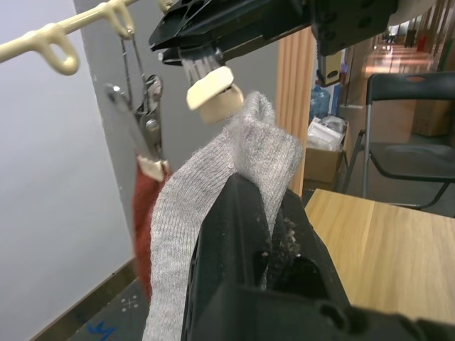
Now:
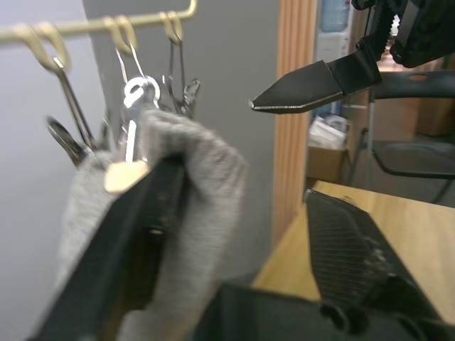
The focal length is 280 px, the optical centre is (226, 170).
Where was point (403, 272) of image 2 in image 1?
on the gripper
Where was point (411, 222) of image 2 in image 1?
[413, 234]
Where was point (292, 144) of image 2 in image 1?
hidden
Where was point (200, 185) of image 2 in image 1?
moved
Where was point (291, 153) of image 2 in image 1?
hidden
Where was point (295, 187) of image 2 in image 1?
hidden
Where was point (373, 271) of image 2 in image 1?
on the gripper
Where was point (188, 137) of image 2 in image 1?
moved
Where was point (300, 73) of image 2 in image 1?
moved
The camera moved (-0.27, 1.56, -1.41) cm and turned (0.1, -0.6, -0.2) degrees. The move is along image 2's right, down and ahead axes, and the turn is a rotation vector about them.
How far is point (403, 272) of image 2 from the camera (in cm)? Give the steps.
Same point in image 1: it moves with the camera, so can't triangulate
Estimated depth ≈ 6.2 cm
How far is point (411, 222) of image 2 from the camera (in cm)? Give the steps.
Same point in image 1: (413, 234)
Lens distortion: small
Corrected for the turn = (413, 234) rotated by (-0.1, 0.6, 0.2) degrees = (417, 236)
Disparity in y = 236 − 222 = 14 px
Pixels from centre = 236 − 170 = 66 px
Depth = (focal length × move down − pixels from centre × move ahead) / disparity = (280 × 1.56 − 66 × (-1.41)) / 14 = (436.8 − (-93.06)) / 14 = 529.86 / 14 = 37.8 cm
